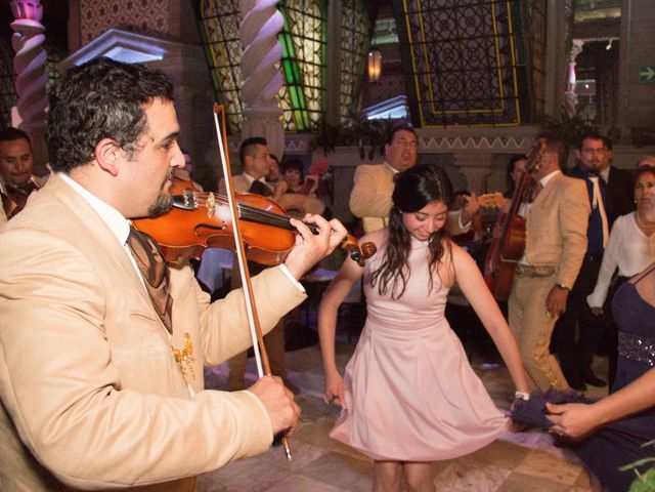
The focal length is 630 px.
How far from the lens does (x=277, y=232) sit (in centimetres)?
205

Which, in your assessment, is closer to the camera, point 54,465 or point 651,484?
point 651,484

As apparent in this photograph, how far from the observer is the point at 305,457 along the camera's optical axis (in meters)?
3.40

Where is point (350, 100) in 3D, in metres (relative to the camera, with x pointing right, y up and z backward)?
(0.35, 2.18, -9.56)

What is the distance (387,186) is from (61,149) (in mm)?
3001

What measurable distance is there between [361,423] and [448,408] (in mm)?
340

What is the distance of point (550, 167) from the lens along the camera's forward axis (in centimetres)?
391

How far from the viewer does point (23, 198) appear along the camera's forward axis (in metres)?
3.65

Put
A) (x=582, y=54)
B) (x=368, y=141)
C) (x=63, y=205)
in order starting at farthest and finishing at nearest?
(x=582, y=54) → (x=368, y=141) → (x=63, y=205)

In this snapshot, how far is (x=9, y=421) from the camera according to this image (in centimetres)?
127

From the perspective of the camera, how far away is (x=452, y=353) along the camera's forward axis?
254cm

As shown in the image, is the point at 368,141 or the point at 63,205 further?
the point at 368,141

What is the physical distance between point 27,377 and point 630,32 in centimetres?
719

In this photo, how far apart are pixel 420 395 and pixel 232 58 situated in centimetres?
743

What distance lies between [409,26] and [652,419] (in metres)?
6.11

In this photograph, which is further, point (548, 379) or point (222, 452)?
point (548, 379)

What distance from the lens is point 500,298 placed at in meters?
3.93

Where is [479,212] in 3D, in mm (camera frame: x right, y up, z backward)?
(1331, 291, -5551)

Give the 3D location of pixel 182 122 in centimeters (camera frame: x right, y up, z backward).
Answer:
(-206, 176, -903)

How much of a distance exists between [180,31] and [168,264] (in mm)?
8076

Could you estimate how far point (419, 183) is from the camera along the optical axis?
2.50 meters

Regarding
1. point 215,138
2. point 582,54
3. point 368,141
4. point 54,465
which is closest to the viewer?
point 54,465

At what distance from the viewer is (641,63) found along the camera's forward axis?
21.9ft
